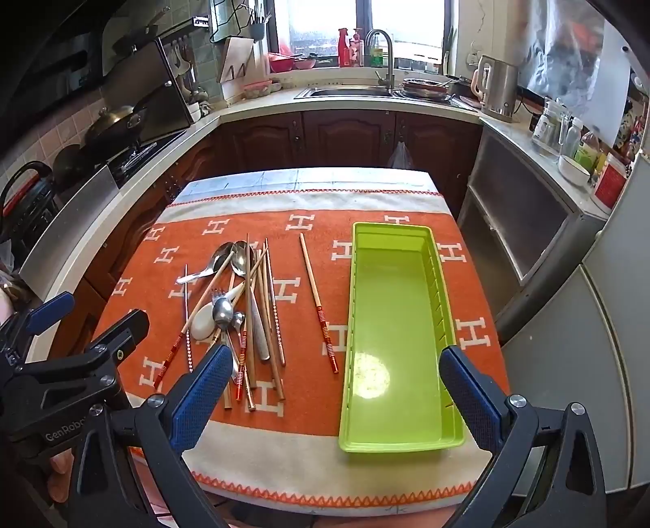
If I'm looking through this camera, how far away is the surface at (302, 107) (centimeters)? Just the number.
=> 79.8
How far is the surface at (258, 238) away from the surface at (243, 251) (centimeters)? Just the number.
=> 5.6
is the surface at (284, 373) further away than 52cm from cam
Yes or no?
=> no
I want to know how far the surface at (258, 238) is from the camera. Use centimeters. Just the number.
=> 42.2
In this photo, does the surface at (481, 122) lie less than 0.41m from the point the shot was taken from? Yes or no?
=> no
